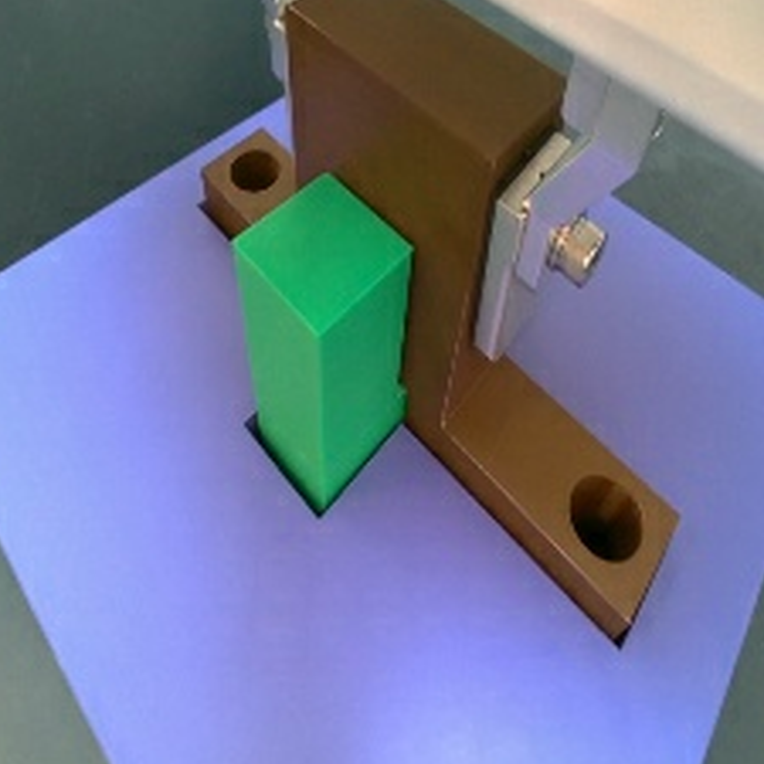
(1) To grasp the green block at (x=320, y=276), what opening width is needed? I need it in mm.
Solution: 41 mm
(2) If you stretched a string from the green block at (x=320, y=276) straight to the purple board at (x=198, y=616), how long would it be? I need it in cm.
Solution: 7.1 cm
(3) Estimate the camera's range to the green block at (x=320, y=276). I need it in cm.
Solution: 11.7 cm
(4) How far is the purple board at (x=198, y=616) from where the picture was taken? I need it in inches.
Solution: 5.2 in
